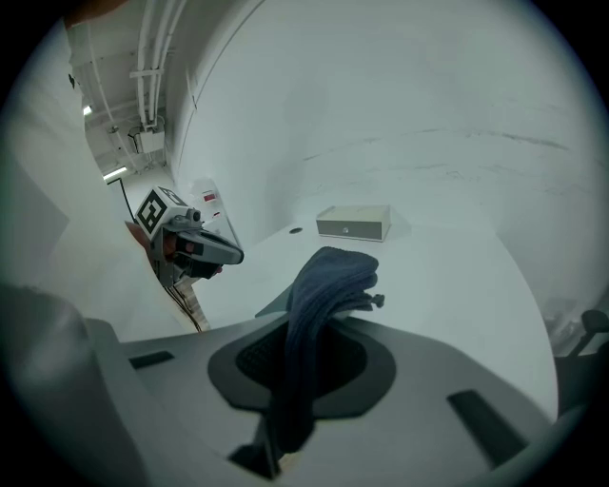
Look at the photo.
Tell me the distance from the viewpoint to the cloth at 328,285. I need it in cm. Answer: 8.9cm
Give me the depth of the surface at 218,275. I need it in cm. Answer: 44.2cm
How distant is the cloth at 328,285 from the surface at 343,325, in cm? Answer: 2.7cm
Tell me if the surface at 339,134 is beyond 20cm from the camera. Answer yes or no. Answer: yes
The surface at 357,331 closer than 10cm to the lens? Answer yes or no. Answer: yes
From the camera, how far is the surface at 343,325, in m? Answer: 0.080m
